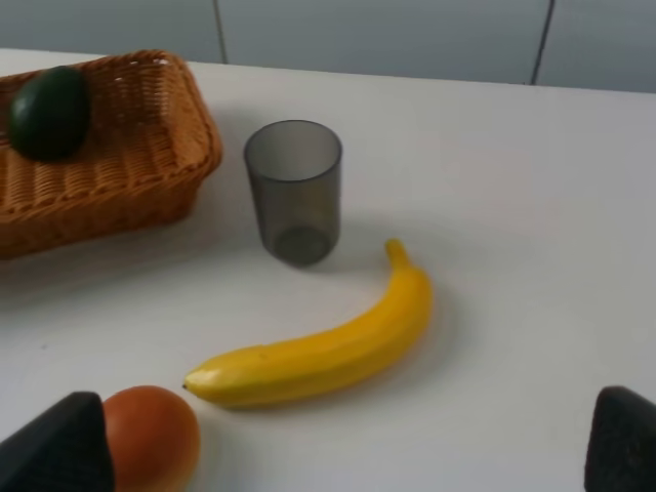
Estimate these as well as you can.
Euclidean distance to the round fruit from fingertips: 25.8 cm
